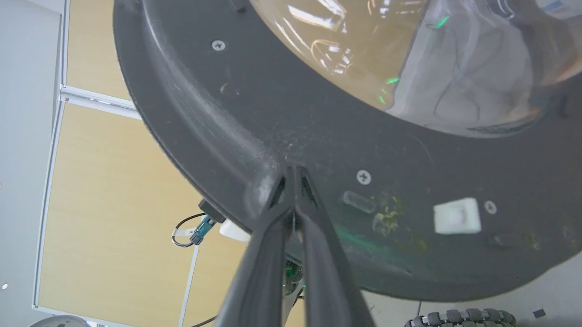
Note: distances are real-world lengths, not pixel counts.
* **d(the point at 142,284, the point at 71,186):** 46 cm
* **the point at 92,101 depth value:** 80 cm
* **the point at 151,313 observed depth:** 88 cm
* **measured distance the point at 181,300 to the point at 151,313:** 13 cm
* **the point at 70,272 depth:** 84 cm
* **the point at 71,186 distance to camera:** 82 cm
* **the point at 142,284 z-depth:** 87 cm
